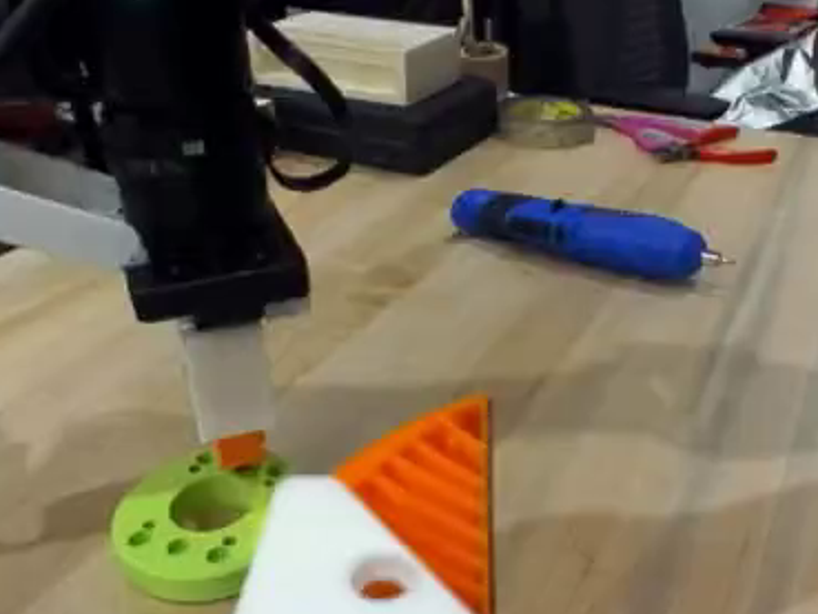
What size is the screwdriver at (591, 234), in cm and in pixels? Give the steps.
Real size ≈ 21.6 cm
Opposite edges: (453, 207), (721, 261)
Size in pixels = sqrt((721 - 453)^2 + (261 - 207)^2) = 273 px
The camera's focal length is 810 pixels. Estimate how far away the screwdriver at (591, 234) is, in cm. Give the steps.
Distance from the camera = focal length * real size / size in pixels = 810 * 21.6 / 273 = 64.1 cm
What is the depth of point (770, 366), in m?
0.516
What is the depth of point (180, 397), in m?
0.482
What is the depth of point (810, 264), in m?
0.638
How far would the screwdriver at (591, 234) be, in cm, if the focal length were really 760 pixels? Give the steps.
Distance from the camera = focal length * real size / size in pixels = 760 * 21.6 / 273 = 60.1 cm
